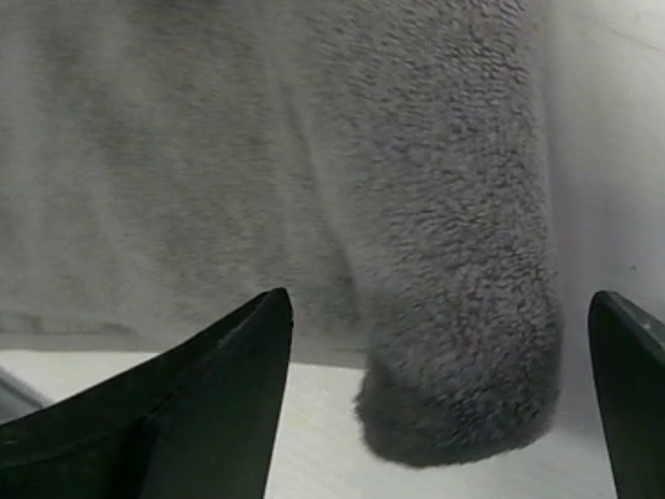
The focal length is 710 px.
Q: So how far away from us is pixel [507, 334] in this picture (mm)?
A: Roughly 131 mm from the viewpoint.
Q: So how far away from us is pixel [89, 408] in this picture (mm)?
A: Roughly 92 mm from the viewpoint.
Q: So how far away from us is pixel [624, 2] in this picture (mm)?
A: Roughly 152 mm from the viewpoint.
